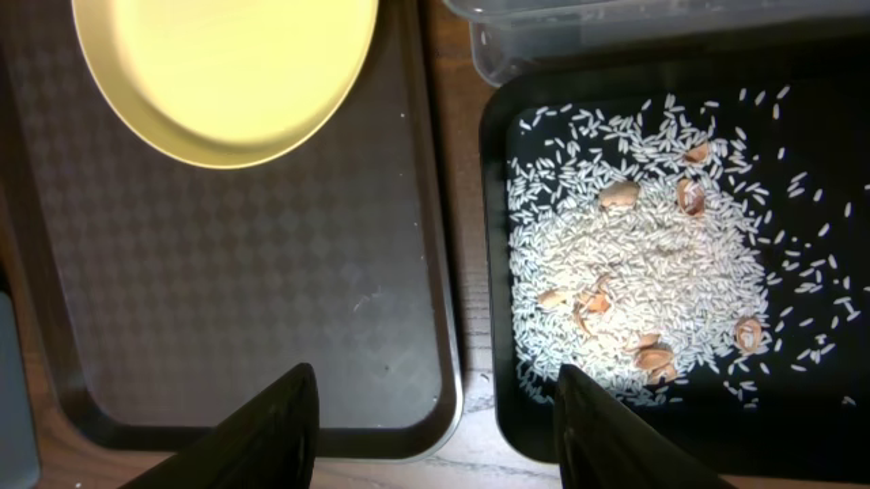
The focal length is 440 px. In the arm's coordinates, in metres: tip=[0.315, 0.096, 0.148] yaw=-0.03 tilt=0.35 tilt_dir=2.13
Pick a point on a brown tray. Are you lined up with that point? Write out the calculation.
Brown tray: at (215, 277)
Where the gripper would land: (487, 270)
Error right in the image ≈ -0.176 m
Error up in the image ≈ -0.014 m
Image right, in the arm's axes = (cos(yaw), sin(yaw)) = (cos(-0.03), sin(-0.03)) = (1.000, -0.030)
Image up, in the arm's axes = (-sin(yaw), cos(yaw)) = (0.030, 1.000)
Move = error right × image right + error up × image up = -0.176 × (1.000, -0.030) + (-0.014) × (0.030, 1.000) = (-0.176, -0.009) m
Goal = tip + move = (0.315, 0.096) + (-0.176, -0.009) = (0.139, 0.087) m
Length of the move = √((-0.176)² + (-0.009)²) = 0.176 m
Lined up (within 0.02 m)? 0.176 ≥ 0.02, so no
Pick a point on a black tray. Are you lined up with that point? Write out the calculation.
Black tray: at (795, 439)
Where the gripper would land: (487, 270)
Error right in the image ≈ 0.160 m
Error up in the image ≈ -0.081 m
Image right, in the arm's axes = (cos(yaw), sin(yaw)) = (cos(-0.03), sin(-0.03)) = (1.000, -0.030)
Image up, in the arm's axes = (-sin(yaw), cos(yaw)) = (0.030, 1.000)
Move = error right × image right + error up × image up = 0.160 × (1.000, -0.030) + (-0.081) × (0.030, 1.000) = (0.158, -0.086) m
Goal = tip + move = (0.315, 0.096) + (0.158, -0.086) = (0.473, 0.010) m
Length of the move = √(0.158² + (-0.086)²) = 0.180 m
Lined up (within 0.02 m)? 0.180 ≥ 0.02, so no
